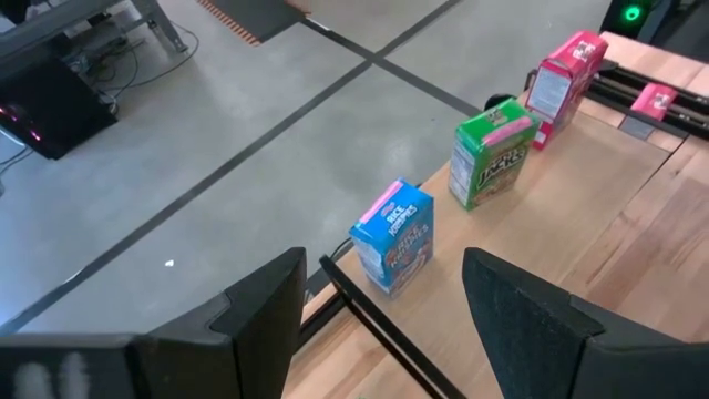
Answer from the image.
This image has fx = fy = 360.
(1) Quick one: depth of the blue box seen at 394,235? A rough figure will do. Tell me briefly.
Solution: The depth is 0.3 metres.
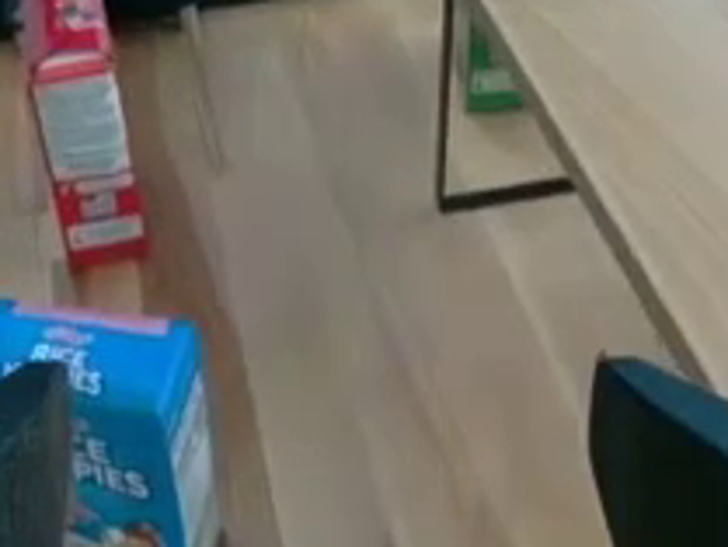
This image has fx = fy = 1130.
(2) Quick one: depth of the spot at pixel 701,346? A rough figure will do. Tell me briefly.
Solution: The depth is 0.3 metres.
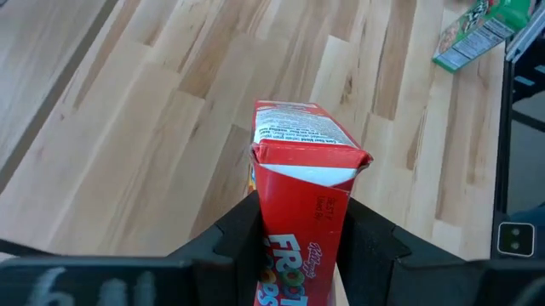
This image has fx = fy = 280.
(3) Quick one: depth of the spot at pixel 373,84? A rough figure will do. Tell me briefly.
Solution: The depth is 0.4 metres.
